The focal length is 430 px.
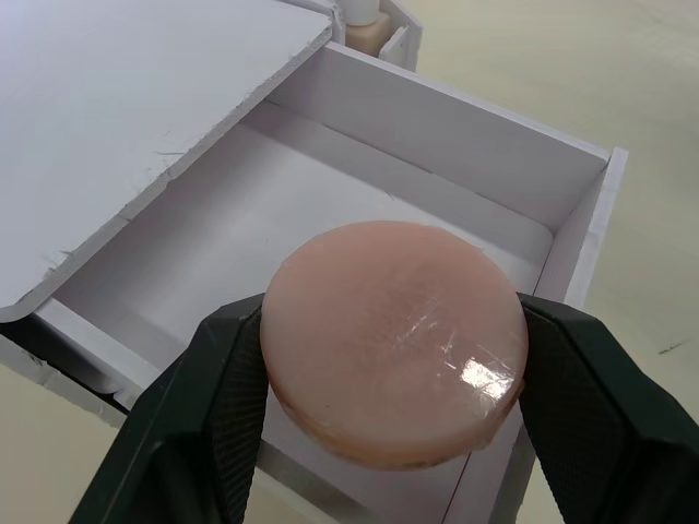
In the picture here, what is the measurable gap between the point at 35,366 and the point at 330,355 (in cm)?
7.9

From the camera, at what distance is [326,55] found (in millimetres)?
173

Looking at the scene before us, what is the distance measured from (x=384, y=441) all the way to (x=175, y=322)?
94mm

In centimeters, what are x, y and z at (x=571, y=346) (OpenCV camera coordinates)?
(3.8, 1.5, 7.3)

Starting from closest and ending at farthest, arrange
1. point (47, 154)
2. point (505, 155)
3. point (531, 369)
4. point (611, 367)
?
point (611, 367) → point (531, 369) → point (47, 154) → point (505, 155)

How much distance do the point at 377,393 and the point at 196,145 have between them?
9.1 centimetres

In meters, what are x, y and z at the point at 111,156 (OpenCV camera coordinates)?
(-0.067, -0.029, 0.123)

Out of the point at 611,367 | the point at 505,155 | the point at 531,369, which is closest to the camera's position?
the point at 611,367

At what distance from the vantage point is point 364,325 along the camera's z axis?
0.280 ft

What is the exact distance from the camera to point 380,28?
0.266 m

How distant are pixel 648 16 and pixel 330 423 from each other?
20.43 inches

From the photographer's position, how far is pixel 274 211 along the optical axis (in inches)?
6.69

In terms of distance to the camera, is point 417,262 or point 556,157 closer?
point 417,262

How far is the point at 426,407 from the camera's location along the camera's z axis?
76 mm

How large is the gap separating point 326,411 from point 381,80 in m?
0.133

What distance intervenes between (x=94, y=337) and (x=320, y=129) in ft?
0.436

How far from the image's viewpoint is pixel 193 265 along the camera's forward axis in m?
0.154

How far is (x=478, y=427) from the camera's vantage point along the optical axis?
0.244ft

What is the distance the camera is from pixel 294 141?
0.191 m

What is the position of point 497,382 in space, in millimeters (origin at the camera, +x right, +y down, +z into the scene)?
(28, 23, 78)

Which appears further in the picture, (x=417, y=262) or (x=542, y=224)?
(x=542, y=224)

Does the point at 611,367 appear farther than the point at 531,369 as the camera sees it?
No

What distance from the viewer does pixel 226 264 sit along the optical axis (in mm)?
156
